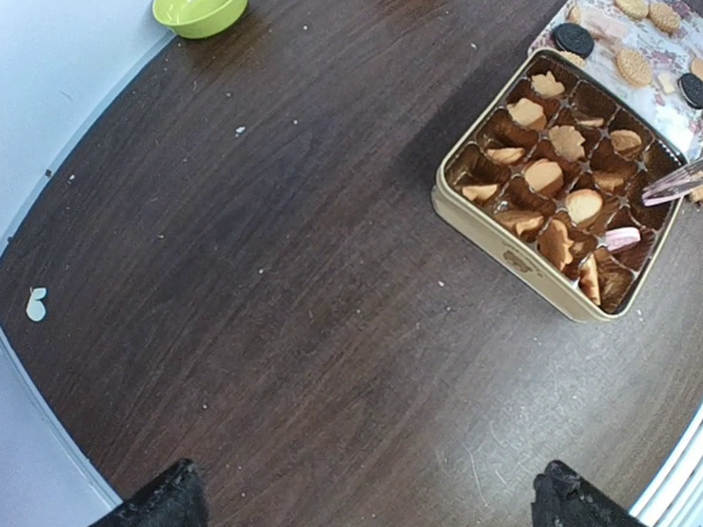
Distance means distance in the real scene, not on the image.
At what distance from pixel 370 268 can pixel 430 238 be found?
0.184ft

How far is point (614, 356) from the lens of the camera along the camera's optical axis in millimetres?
304

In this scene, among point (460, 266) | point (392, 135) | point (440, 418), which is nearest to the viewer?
point (440, 418)

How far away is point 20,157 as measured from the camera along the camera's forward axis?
361 mm

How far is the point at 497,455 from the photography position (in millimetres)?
300

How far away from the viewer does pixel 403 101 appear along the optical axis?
14.33 inches

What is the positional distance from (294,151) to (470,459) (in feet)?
1.02

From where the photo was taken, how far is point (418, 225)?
341 millimetres

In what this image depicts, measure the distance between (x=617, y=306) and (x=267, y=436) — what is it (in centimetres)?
30.2

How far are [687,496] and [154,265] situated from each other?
58.0cm

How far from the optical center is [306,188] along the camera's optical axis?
0.36 meters

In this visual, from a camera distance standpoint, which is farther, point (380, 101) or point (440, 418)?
point (380, 101)

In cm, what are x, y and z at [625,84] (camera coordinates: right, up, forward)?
(29.0, 19.5, 34.0)

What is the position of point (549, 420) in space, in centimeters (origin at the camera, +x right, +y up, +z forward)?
(16.7, -13.3, 30.1)

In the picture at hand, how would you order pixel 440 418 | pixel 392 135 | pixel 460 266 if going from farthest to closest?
1. pixel 392 135
2. pixel 460 266
3. pixel 440 418

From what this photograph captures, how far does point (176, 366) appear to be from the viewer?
0.34m

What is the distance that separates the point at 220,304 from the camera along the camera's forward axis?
1.130 ft

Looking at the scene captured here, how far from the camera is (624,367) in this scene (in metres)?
0.30

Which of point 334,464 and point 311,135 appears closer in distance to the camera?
point 334,464

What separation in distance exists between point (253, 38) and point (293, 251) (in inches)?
9.85

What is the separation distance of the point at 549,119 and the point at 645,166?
0.10 metres

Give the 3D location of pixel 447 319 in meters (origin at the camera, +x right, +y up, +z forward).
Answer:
(0.078, -0.046, 0.325)

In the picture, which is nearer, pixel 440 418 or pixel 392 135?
pixel 440 418
